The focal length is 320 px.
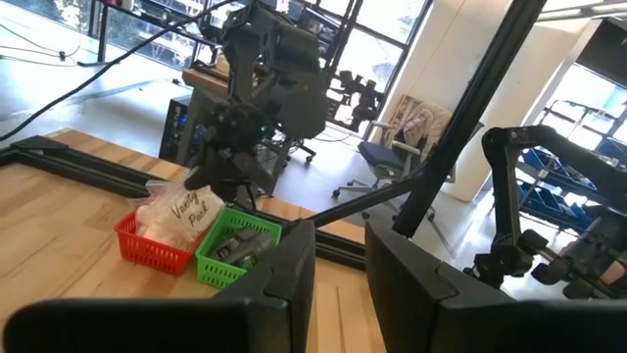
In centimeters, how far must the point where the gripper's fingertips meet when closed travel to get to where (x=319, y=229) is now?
60.6

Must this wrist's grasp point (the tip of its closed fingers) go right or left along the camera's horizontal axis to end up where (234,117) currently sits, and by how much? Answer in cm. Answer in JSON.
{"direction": "left", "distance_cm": 11.2}

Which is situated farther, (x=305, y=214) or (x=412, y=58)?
(x=412, y=58)

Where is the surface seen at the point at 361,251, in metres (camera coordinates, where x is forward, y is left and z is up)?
(0.695, -0.100, -0.157)

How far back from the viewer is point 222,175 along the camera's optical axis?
439mm

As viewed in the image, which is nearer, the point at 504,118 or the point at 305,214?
the point at 305,214

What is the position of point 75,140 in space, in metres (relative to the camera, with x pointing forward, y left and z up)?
(0.688, 0.525, 0.085)

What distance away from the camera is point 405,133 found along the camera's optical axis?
3128mm

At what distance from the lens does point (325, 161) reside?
3.828 m

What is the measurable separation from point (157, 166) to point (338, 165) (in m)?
3.245

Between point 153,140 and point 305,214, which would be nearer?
point 305,214

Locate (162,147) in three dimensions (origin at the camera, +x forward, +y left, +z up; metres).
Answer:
(2.510, 1.218, 0.254)

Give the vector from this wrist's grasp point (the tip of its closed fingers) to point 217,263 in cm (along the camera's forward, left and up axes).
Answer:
(34.2, 15.0, -10.0)

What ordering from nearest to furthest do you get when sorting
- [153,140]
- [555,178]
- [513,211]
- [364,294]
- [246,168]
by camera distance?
1. [246,168]
2. [364,294]
3. [513,211]
4. [153,140]
5. [555,178]

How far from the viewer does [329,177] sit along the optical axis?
3.423 metres

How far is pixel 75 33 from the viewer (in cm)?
414.3

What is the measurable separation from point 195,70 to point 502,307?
6.730 ft

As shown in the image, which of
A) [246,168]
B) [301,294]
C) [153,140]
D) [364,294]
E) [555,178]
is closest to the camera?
[301,294]

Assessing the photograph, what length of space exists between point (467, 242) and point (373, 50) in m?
2.765

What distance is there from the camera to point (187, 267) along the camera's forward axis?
496 mm

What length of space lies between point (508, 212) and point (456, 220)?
131.12 inches

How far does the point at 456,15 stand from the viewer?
3.953 m

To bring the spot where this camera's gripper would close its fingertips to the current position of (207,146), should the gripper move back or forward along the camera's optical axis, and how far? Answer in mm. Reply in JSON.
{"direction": "forward", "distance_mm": 327}

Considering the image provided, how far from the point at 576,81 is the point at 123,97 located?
5.719 meters

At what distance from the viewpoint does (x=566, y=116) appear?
441.2 cm

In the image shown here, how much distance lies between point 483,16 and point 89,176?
4.595 m

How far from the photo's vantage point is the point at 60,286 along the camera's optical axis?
0.391 metres
